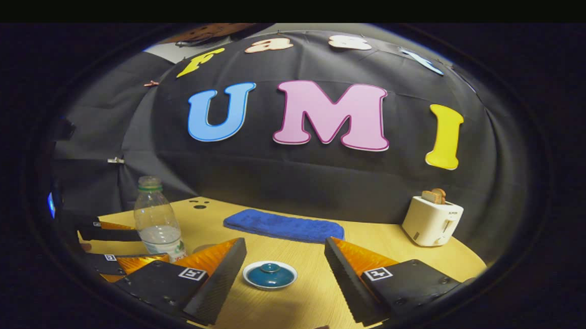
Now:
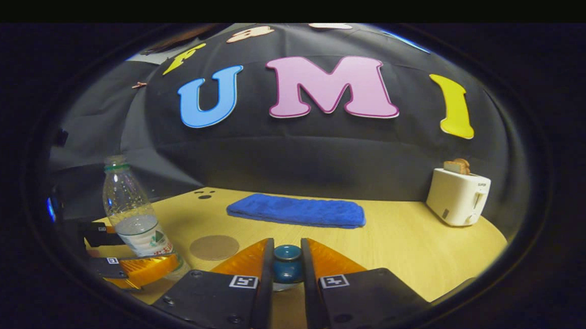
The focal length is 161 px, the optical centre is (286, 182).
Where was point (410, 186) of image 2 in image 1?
[389, 210]
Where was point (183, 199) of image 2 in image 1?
[178, 207]
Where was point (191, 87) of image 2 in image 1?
[203, 98]
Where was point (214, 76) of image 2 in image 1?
[227, 90]
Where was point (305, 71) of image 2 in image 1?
[312, 98]
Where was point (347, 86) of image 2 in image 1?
[347, 118]
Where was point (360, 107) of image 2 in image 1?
[355, 140]
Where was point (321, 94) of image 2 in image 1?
[322, 125]
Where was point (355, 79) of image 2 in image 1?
[356, 111]
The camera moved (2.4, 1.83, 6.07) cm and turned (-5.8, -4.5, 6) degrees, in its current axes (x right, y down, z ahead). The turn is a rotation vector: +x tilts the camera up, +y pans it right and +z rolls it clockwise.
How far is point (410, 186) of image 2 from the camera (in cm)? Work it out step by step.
Match in image 1: (389, 210)
Lens distortion: too large to triangulate
Depth ≈ 42.7 cm
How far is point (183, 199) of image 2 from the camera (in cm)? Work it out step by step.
Match in image 1: (178, 207)
Lens distortion: too large to triangulate
Depth ≈ 57.6 cm
